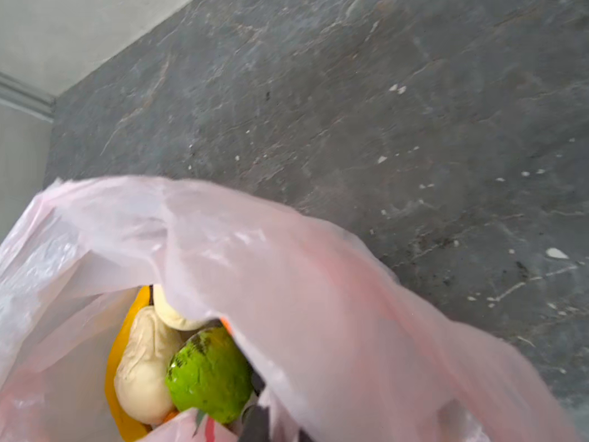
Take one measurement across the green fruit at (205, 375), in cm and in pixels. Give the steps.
Real size: about 6.2 cm
Edges: (185, 344), (235, 419)
Apparent size = sqrt((235 - 185)^2 + (419 - 344)^2) = 90 px
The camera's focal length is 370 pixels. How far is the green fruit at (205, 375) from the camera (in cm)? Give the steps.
Depth = focal length * real size / apparent size = 370 * 6.2 / 90 = 25.5 cm
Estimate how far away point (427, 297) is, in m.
0.24
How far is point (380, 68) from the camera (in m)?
0.30
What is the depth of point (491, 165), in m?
0.24
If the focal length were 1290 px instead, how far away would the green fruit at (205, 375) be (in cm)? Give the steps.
Depth = focal length * real size / apparent size = 1290 * 6.2 / 90 = 88.9 cm
